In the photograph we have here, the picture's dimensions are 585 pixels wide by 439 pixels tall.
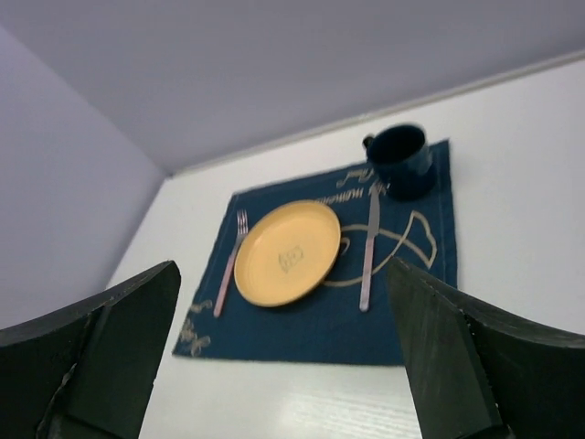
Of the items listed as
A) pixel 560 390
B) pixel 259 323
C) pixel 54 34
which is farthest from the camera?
pixel 54 34

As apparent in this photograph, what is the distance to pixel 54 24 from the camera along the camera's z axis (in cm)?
73.6

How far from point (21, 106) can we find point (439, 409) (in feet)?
3.198

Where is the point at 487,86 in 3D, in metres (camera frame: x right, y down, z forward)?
(0.338, -0.237, 0.626)

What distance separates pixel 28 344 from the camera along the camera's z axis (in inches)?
2.70

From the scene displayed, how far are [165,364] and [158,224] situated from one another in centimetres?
40.0

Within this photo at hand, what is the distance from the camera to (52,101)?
2.723 feet

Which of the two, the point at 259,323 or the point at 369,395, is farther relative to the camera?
the point at 259,323

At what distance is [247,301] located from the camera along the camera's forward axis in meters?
0.597

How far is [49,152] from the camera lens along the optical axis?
0.812m

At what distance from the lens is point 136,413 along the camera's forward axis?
110 millimetres

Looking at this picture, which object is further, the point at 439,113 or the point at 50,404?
the point at 439,113

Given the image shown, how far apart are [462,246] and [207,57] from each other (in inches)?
23.57

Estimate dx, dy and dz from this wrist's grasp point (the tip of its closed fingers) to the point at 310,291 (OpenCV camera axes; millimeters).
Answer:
(29, 83, 386)

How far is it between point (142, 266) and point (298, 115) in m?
0.492

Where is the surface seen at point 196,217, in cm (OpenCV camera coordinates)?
(-22.7, -1.1, 83.6)

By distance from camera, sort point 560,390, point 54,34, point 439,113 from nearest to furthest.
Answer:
point 560,390 < point 439,113 < point 54,34

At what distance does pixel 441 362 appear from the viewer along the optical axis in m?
0.096

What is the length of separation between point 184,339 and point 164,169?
1.953 ft

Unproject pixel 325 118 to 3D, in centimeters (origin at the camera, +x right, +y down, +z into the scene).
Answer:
(6.9, -22.8, 79.4)

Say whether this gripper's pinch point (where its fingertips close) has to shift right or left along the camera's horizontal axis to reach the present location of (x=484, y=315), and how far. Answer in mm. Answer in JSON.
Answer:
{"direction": "right", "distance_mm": 52}

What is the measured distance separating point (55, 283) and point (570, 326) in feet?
2.988

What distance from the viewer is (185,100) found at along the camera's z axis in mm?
833

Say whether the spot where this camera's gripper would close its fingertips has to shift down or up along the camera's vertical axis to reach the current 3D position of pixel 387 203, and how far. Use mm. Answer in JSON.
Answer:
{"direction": "up", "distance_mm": 49}

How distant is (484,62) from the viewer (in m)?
0.624

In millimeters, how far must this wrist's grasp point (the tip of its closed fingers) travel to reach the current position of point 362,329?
352

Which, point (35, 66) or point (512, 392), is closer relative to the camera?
point (512, 392)
